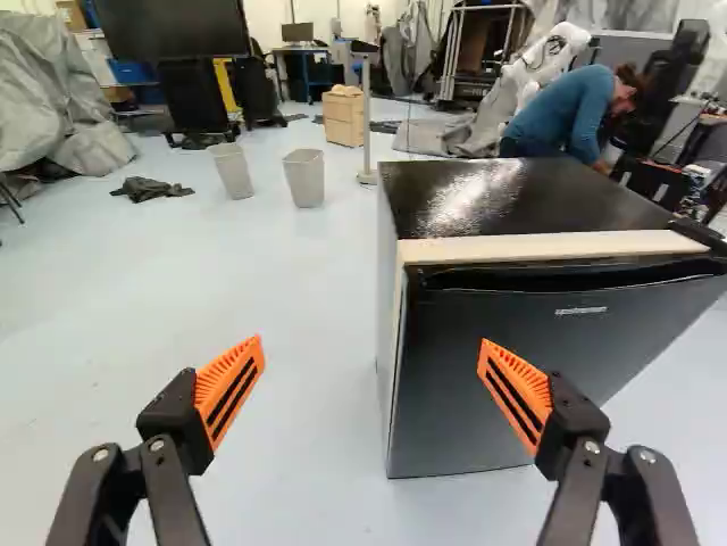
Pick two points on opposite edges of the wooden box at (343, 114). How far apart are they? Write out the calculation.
Physical size ≈ 54.3 cm
Edge pixels: (343, 94), (343, 143)
Apparent size = 143 − 94 = 49 px
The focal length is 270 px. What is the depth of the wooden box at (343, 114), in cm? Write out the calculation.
Depth = focal length × physical size ÷ apparent size = 270 × 54.3 ÷ 49 = 299.2 cm
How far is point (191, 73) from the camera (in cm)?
305.5
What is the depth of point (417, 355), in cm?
40.0
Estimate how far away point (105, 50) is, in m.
3.410
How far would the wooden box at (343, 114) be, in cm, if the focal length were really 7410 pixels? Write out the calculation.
Depth = focal length × physical size ÷ apparent size = 7410 × 54.3 ÷ 49 = 8211.5 cm
